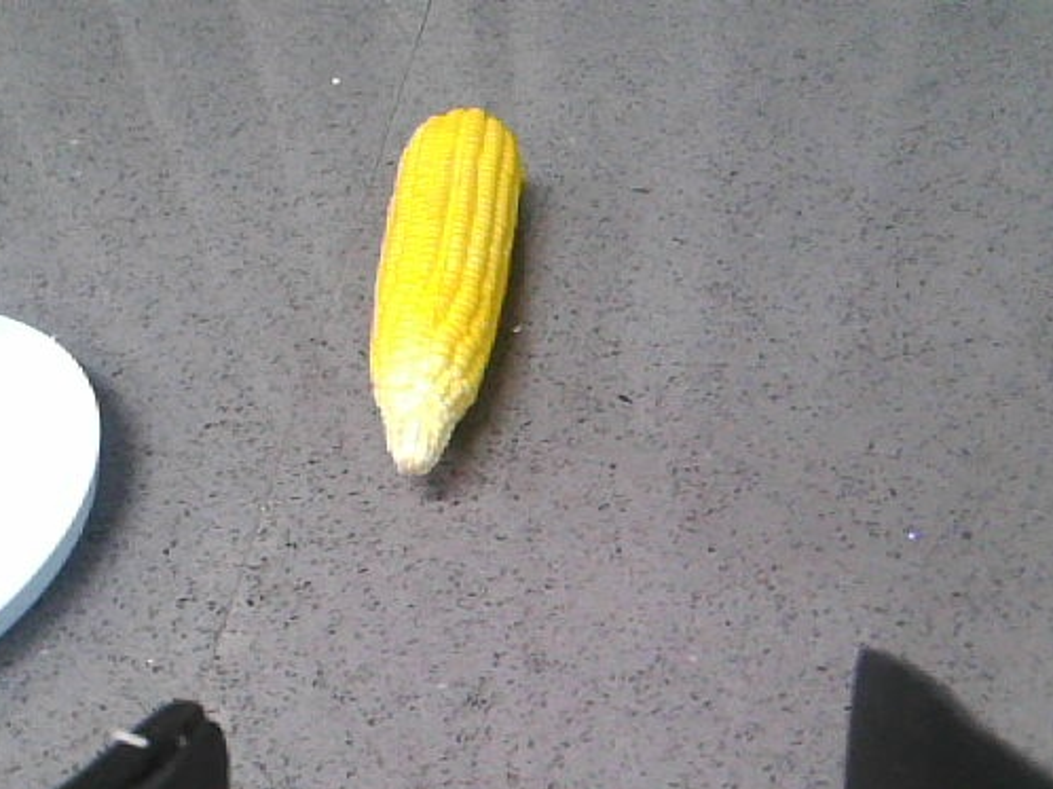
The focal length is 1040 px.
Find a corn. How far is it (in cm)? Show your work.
Position in the image: (457, 180)
Endpoints: (376, 279), (501, 301)
Span in the image = √((501 - 376)² + (301 - 279)²) = 127 px
True span ≈ 4.6 cm
Depth = focal length × true span / span in the image = 1040 × 4.6 / 127 = 37.7 cm
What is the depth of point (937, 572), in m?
0.334
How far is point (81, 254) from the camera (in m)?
0.458
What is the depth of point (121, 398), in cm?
40.0
